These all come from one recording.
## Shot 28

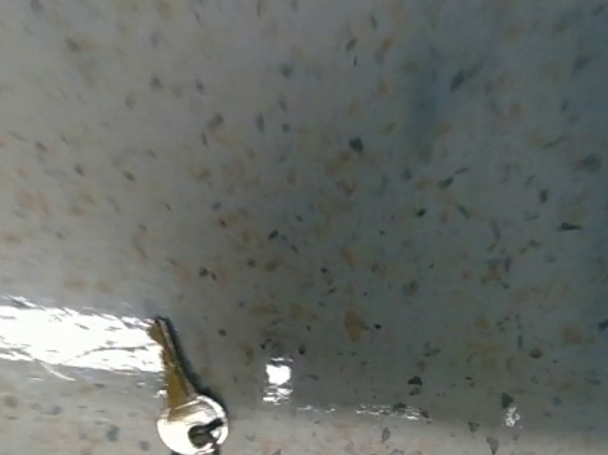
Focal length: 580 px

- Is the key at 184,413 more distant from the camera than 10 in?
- No.
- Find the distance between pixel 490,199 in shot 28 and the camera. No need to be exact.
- Estimated at 4 in.
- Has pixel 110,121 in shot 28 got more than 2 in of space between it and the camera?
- Yes.
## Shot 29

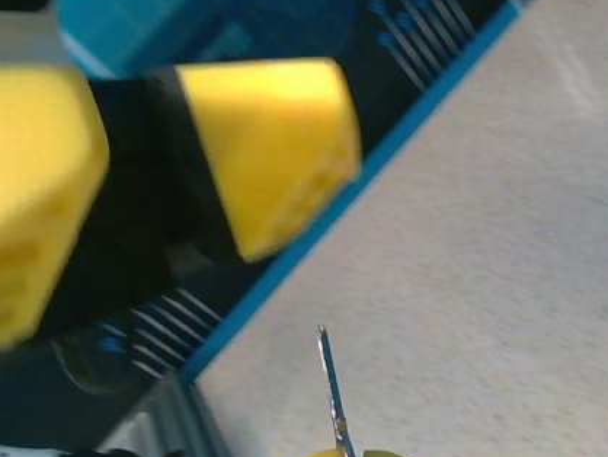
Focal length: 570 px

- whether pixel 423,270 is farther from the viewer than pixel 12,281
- Yes.
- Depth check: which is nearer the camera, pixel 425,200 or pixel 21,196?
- Should be pixel 21,196.
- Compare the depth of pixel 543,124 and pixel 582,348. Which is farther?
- My answer is pixel 543,124.
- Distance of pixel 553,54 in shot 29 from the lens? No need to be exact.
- I'd estimate 25 in.
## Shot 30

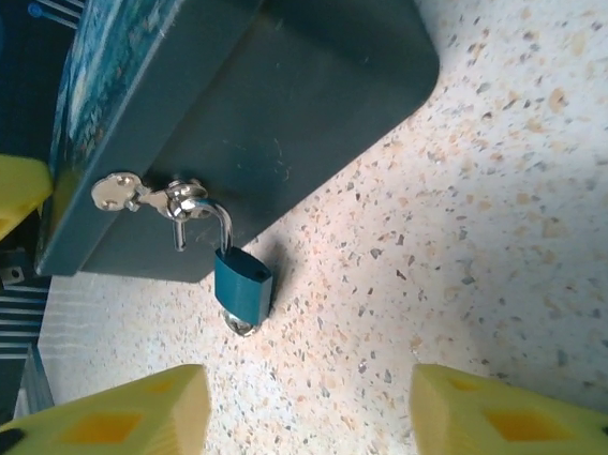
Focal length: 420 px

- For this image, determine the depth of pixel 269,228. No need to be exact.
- Estimated at 7 in.
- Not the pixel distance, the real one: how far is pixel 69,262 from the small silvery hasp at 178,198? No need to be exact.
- Around 3 in, point to point.
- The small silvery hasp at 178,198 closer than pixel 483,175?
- No.
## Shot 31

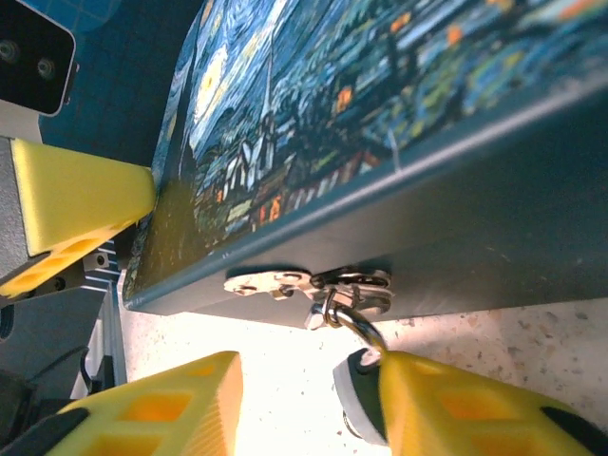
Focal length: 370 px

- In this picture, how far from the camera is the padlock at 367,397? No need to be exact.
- Its depth is about 4 in.
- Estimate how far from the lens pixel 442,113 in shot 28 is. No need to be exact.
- Somewhere near 4 in.
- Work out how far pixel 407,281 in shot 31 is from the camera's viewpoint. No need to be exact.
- Somewhere near 3 in.
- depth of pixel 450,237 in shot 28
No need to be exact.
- That's 4 in.
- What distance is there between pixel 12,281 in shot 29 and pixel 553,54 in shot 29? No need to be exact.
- Straight line: 26 in.
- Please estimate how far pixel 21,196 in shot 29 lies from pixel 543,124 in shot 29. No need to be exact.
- Approximately 22 in.
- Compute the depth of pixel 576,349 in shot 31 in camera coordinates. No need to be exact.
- 3 in from the camera.
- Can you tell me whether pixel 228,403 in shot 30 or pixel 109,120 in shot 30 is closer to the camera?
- Pretty sure it's pixel 109,120 in shot 30.
